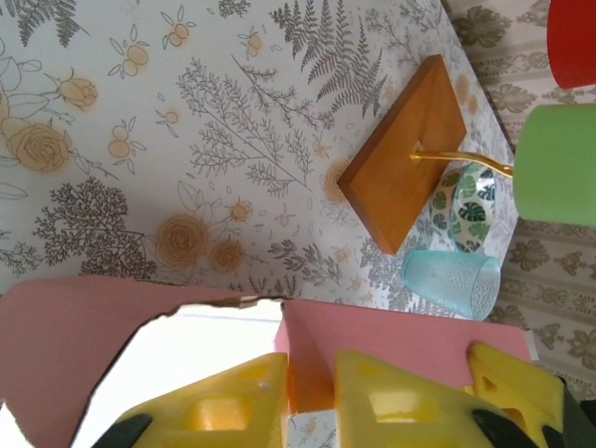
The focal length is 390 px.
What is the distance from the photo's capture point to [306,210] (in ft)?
1.216

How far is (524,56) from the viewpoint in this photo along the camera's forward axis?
0.506 m

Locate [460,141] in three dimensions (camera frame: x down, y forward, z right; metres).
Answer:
(-0.110, 0.513, 0.217)

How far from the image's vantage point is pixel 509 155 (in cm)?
67.1

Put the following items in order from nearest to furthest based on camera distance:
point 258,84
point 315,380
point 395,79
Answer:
point 315,380
point 258,84
point 395,79

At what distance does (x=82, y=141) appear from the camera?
23.9 cm

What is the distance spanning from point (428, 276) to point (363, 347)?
1.239 feet

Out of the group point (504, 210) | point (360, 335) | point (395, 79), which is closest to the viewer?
point (360, 335)

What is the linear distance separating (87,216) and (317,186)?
0.664 ft

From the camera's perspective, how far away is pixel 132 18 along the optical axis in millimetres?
247

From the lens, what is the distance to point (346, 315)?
11.4cm

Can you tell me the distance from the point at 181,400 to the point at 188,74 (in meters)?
0.256

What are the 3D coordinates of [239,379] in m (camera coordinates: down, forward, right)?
(0.030, 0.076, -0.011)

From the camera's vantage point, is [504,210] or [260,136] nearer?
[260,136]

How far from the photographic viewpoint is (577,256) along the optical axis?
702 millimetres

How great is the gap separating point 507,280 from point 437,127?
0.447 meters

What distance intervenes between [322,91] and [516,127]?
0.440m

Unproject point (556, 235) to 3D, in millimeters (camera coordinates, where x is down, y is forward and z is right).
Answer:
(23, 744, 505)

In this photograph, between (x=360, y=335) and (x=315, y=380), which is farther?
(x=360, y=335)

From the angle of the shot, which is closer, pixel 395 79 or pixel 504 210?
pixel 395 79

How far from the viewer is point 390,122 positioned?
0.415 meters

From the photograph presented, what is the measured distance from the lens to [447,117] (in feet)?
1.584

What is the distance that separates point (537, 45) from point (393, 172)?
270 millimetres
